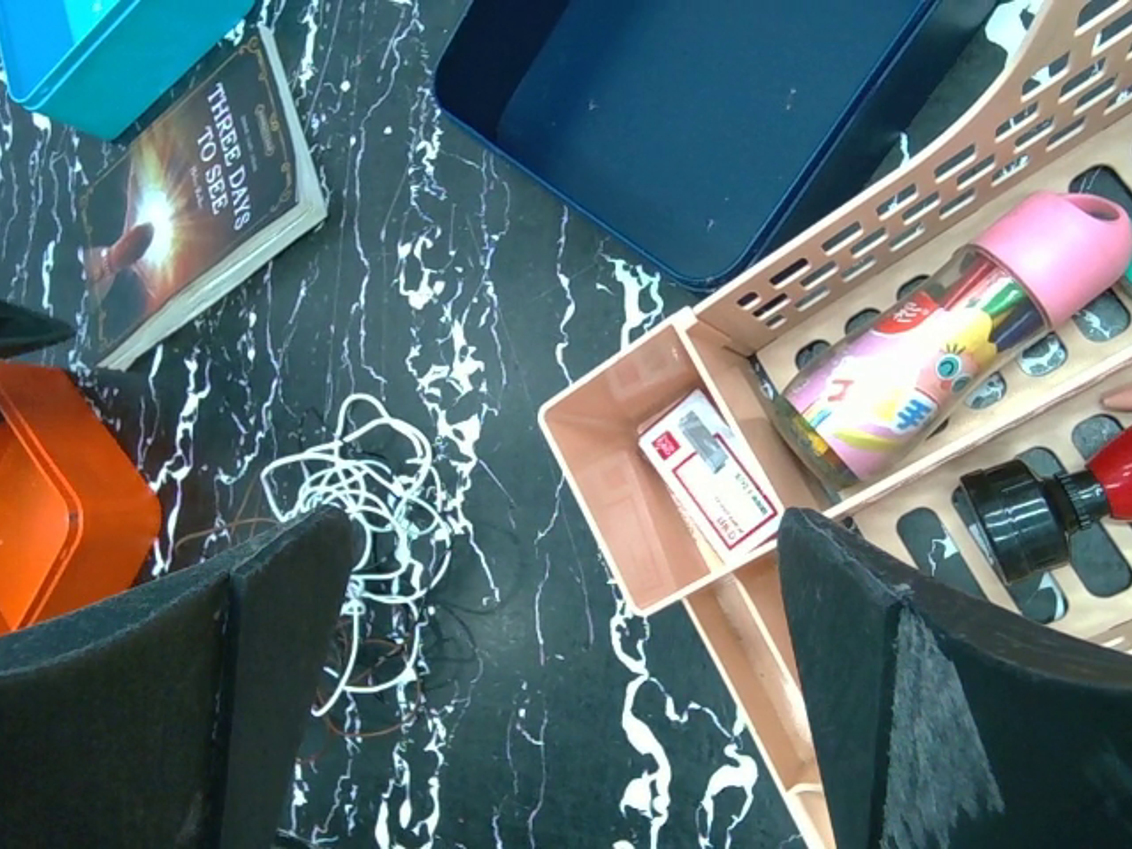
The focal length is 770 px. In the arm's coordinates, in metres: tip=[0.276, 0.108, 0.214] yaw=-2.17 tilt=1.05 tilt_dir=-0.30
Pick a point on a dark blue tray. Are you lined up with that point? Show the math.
Dark blue tray: at (704, 119)
Spot straight below the gripper: (794, 514)
Gap right in the picture ≈ -0.033 m
Gap up in the picture ≈ 0.181 m
Picture right, in the arm's axes = (cos(yaw), sin(yaw)) = (cos(-2.17), sin(-2.17)) = (-0.564, -0.826)
Picture up, in the arm's axes = (-sin(yaw), cos(yaw)) = (0.826, -0.564)
Move = gap right * picture right + gap up * picture up = -0.033 * (-0.564, -0.826) + 0.181 * (0.826, -0.564) = (0.168, -0.075) m
New position = tip + move = (0.276, 0.108) + (0.168, -0.075) = (0.444, 0.033) m
Distance to move = sqrt(0.168^2 + (-0.075)^2) = 0.184 m
Lined up (within 0.02 m)? 0.184 >= 0.02, so no
